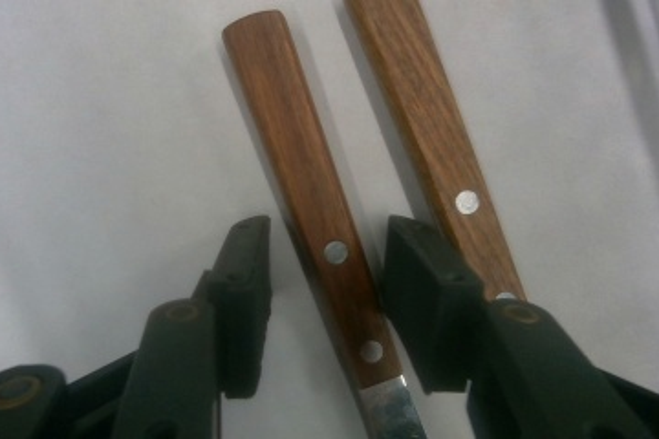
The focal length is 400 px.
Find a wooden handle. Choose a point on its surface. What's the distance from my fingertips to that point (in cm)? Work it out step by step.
Where the fingertips would meet: at (323, 242), depth ≈ 11.2 cm
Wooden handle: at (257, 37), depth ≈ 9.5 cm
Forward = object depth − fingertip depth = 9.5 − 11.2 = -1.7 cm
Right of the fingertips ≈ -1.7 cm
Down from the fingertips ≈ -5.0 cm
Straight-line distance = √(forward² + right² + down²) = √((-1.7)² + (-1.7)² + (-5.0)²) = 5.5 cm
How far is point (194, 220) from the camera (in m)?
0.109
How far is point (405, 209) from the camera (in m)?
0.110
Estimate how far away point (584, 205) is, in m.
0.110
